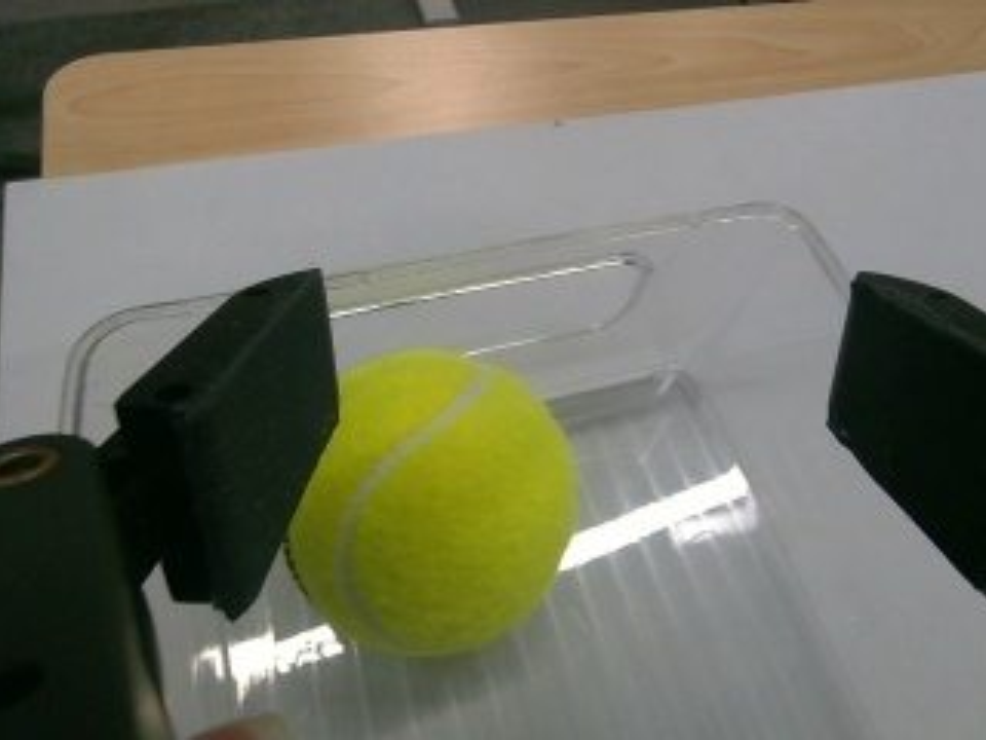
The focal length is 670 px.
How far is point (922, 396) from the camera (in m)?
0.09
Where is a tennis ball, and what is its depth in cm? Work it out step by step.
Position in the image: (429, 528)
Edge pixels: (389, 648), (488, 365)
Size in the image = sqrt((488 - 389)^2 + (648 - 365)^2) = 300 px
Physical size: about 6.1 cm
Depth = focal length * physical size / size in the image = 670 * 6.1 / 300 = 13.6 cm
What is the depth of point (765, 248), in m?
0.18
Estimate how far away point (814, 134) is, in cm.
30.3
